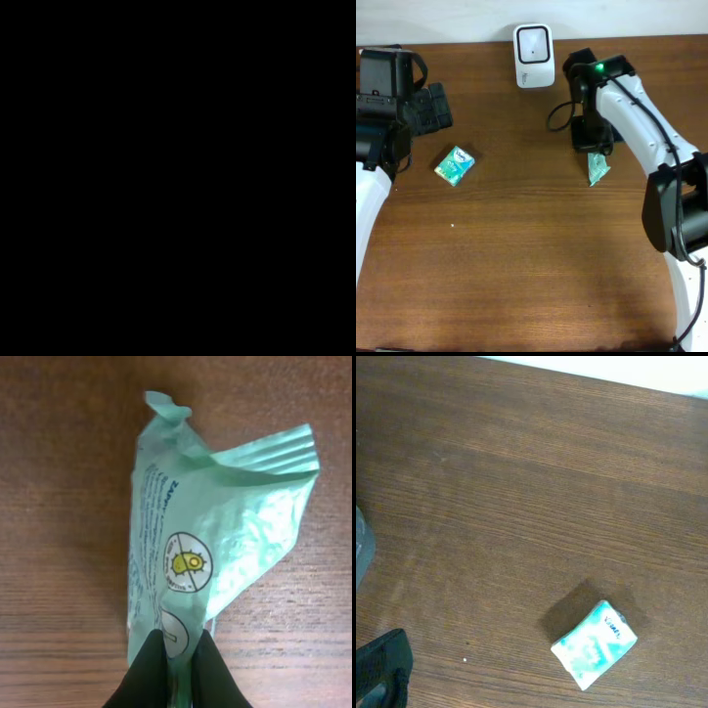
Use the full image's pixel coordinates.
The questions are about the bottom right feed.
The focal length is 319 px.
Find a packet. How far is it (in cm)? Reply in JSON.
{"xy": [594, 643], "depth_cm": 31.7}
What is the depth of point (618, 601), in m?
0.36
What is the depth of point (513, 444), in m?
0.41
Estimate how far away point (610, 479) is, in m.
0.41
